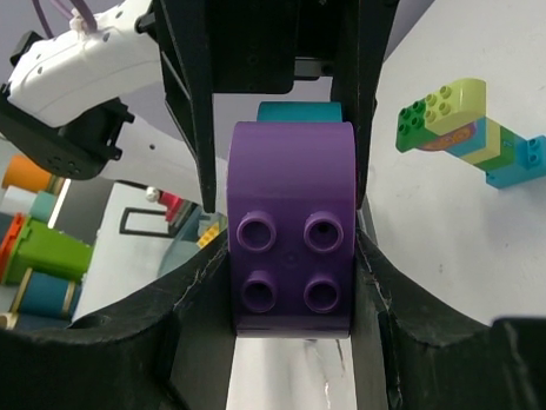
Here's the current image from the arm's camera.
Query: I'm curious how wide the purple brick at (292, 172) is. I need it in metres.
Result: 0.032 metres
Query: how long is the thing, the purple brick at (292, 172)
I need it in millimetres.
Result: 58 millimetres
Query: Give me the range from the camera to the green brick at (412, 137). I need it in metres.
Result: 0.396 metres
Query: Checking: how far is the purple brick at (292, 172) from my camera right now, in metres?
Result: 0.116 metres
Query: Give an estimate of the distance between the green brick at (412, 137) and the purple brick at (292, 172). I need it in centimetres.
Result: 29.5 centimetres
